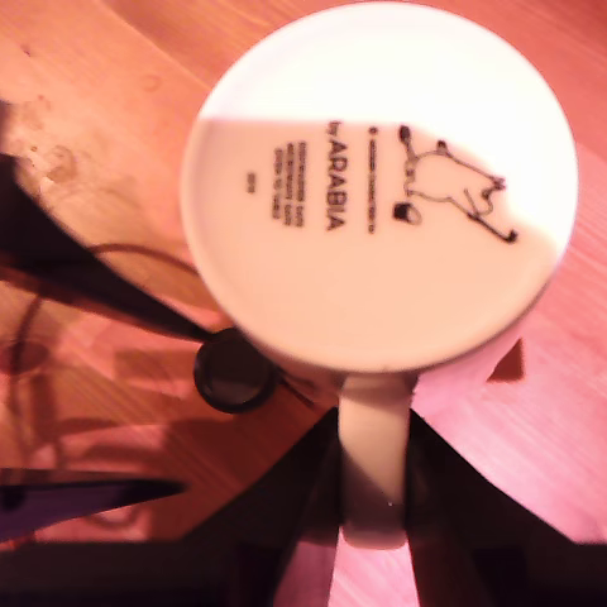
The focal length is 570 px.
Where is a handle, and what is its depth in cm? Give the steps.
Position in the image: (374, 401)
Opposite edges: (343, 459), (405, 462)
Span in pixels = √((405 - 343)² + (462 - 459)²) = 62 px
True span ≈ 1.2 cm
Distance = focal length · true span / span in pixels = 570 · 1.2 / 62 = 11.0 cm
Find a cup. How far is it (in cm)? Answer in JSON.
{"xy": [381, 180], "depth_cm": 9.2}
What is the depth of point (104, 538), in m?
0.273
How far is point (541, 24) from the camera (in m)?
0.301
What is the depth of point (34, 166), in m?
0.300
